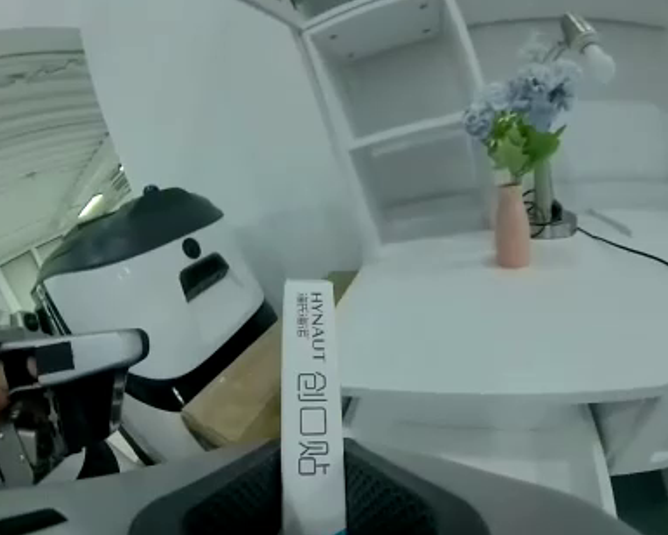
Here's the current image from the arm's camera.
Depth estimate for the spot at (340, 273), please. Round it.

Roughly 82 centimeters.

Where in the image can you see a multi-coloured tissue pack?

The camera can't see the multi-coloured tissue pack from here.

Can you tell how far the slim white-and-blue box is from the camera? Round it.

Roughly 9 centimeters.

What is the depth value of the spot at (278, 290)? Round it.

Roughly 104 centimeters.

